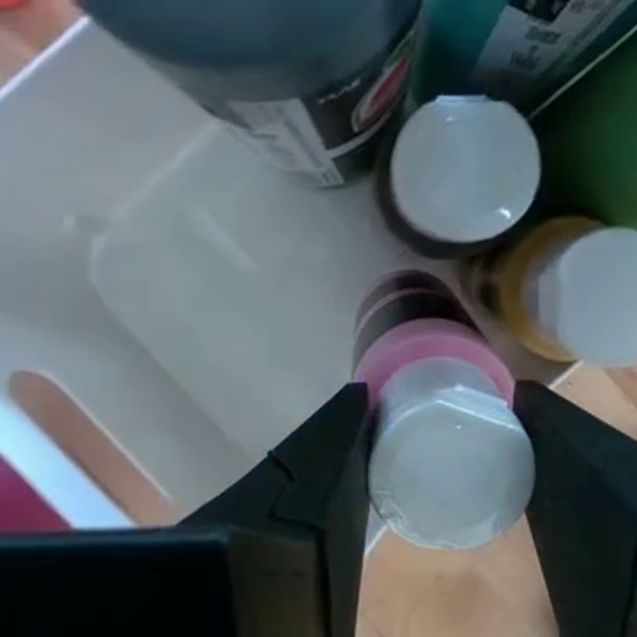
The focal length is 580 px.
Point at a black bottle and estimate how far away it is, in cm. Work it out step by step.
Location: (457, 168)
Endpoints: (405, 122), (510, 227)
Span in pixels = sqrt((510 - 405)^2 + (227 - 122)^2) = 148 px
Physical span ≈ 2.7 cm
Depth = focal length * physical span / span in pixels = 580 * 2.7 / 148 = 10.6 cm
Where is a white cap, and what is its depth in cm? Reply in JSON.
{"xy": [448, 469], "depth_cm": 8.8}
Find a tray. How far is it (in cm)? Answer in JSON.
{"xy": [16, 266], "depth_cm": 16.0}
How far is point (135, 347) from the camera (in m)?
0.20
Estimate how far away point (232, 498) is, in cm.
6.4
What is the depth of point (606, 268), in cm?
10.6
